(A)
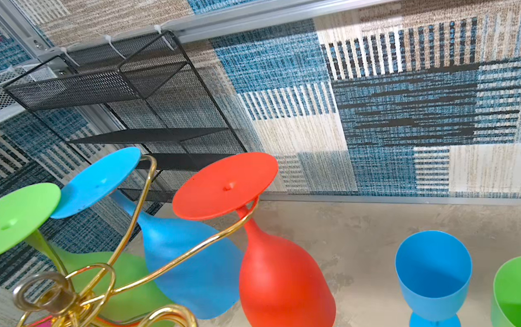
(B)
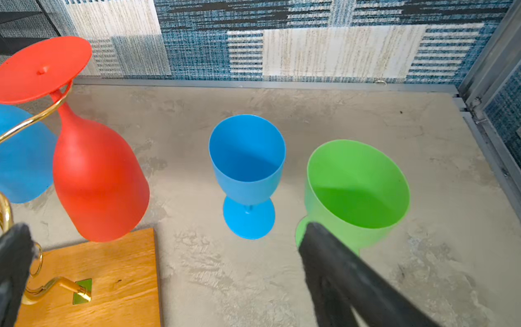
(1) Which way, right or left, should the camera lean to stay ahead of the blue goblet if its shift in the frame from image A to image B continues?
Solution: Left
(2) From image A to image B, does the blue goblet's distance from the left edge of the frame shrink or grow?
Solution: Shrink
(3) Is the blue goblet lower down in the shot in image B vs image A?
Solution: No
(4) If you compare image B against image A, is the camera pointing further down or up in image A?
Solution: Up
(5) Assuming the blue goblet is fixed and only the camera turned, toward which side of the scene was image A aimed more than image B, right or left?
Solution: Left
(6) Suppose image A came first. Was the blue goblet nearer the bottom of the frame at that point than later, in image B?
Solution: Yes
